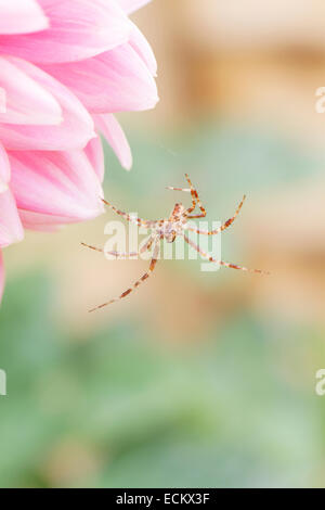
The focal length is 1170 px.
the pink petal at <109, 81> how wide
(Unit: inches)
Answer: 0.4
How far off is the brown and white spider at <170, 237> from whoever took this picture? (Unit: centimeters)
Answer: 22.8
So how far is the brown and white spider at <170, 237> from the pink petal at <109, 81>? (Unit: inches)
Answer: 2.7
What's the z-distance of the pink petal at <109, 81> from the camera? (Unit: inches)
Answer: 6.4
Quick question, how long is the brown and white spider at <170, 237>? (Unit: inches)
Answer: 1.5
